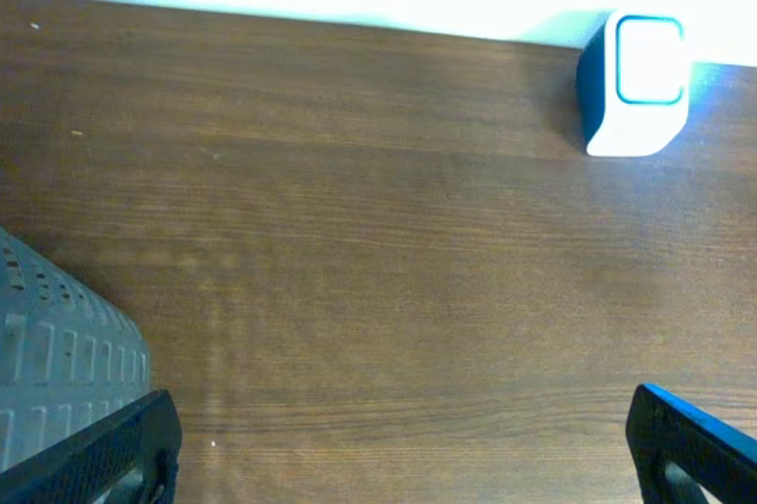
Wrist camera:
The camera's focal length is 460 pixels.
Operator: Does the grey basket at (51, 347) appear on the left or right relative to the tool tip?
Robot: Left.
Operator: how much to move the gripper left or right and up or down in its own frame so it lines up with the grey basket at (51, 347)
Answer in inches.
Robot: Left: 6.3 inches; down: 2.2 inches.
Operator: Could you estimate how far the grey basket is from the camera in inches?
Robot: Roughly 8.0 inches.
